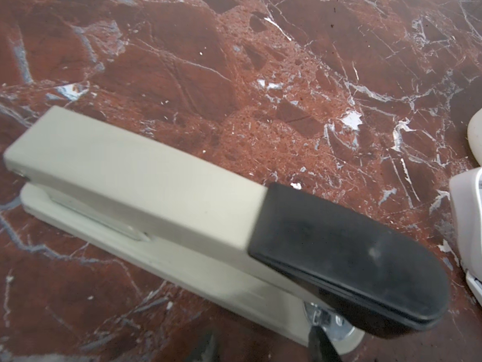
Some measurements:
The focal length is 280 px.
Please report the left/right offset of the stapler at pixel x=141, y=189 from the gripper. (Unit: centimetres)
3.6 cm to the left
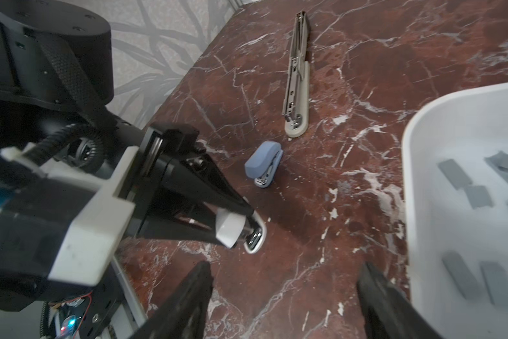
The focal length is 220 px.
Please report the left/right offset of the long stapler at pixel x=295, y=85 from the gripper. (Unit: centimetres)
2.5 cm to the right
